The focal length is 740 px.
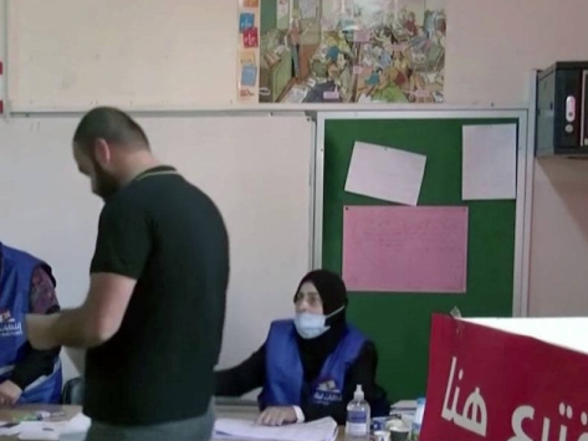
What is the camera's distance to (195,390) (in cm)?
169

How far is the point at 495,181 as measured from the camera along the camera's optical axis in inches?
124

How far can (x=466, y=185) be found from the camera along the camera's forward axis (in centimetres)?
318

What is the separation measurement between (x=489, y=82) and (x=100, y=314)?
85.3 inches

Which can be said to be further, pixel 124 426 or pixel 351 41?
pixel 351 41

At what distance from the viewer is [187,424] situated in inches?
66.5

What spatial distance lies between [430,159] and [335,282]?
79cm

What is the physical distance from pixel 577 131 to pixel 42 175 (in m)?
2.31

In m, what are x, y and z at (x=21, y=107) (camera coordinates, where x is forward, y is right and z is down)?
(3.43, -1.26, -0.52)

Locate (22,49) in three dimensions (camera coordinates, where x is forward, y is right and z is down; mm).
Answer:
(3425, -1248, -790)

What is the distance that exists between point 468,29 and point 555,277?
1.13 meters

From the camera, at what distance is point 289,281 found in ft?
10.7

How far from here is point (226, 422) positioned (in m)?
2.38

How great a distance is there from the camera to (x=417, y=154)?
3.21 m

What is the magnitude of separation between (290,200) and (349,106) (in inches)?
19.2

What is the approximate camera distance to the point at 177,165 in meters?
3.34

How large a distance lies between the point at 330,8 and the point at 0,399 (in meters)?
2.06

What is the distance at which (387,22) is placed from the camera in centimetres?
322

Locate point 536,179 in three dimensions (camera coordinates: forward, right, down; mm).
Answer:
(3152, 1033, -175)

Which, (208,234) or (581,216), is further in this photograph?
(581,216)

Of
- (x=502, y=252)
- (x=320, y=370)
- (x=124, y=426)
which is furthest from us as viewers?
(x=502, y=252)

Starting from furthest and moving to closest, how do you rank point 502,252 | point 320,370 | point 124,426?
point 502,252 > point 320,370 > point 124,426

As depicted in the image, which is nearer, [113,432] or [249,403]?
[113,432]
